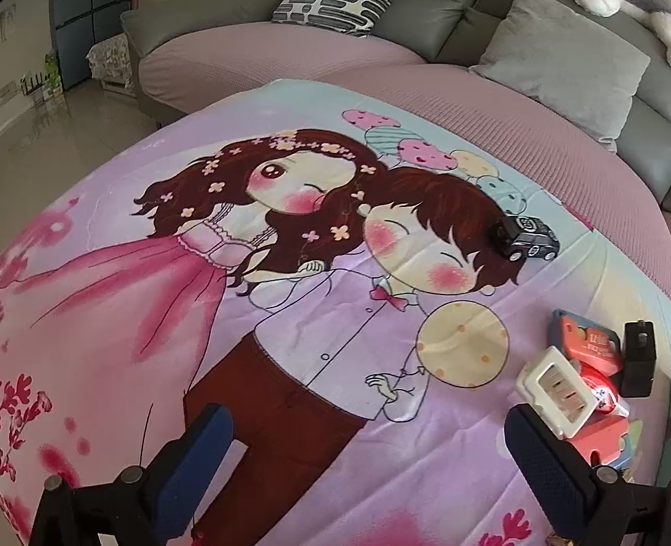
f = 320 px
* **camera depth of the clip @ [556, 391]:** 149 mm
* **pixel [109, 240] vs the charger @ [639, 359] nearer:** The charger @ [639, 359]
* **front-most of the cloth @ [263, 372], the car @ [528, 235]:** The cloth
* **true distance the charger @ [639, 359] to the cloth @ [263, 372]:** 253 mm
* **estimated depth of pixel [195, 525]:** 110 mm
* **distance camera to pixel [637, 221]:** 350 mm
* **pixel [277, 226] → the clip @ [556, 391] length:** 216 mm
